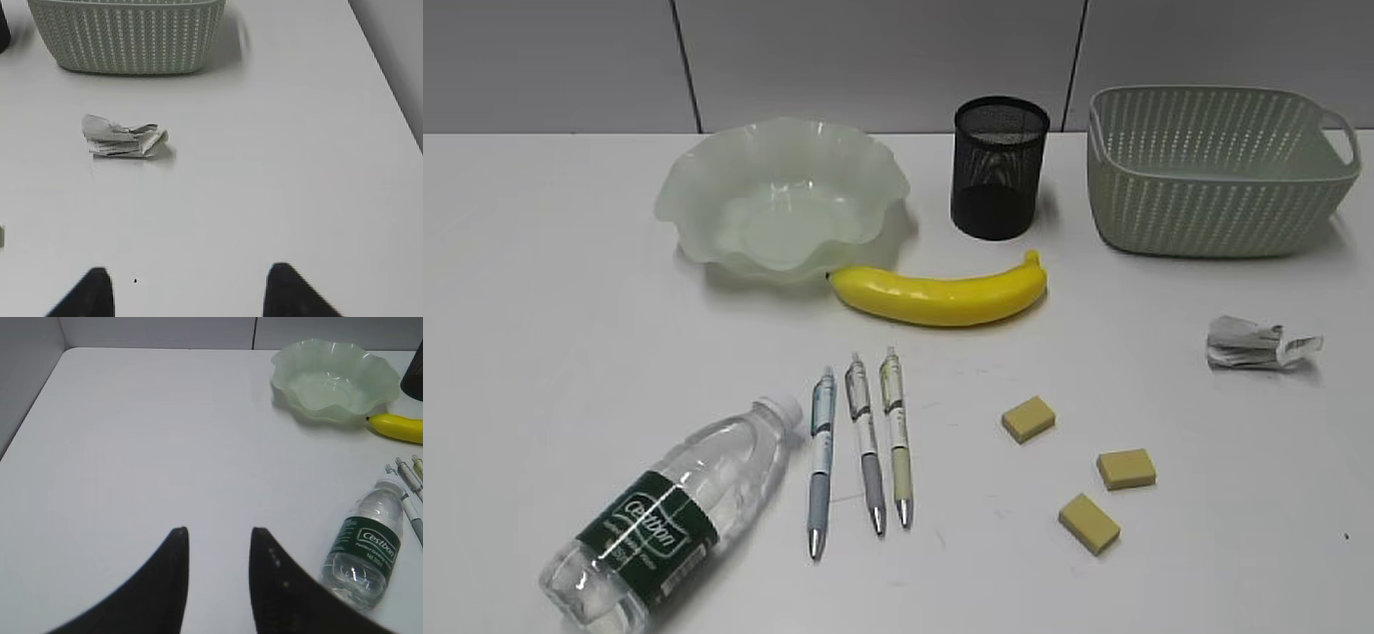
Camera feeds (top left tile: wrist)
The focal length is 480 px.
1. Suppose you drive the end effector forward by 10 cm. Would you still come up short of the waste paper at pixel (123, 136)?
Yes.
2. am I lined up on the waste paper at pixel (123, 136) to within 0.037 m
No.
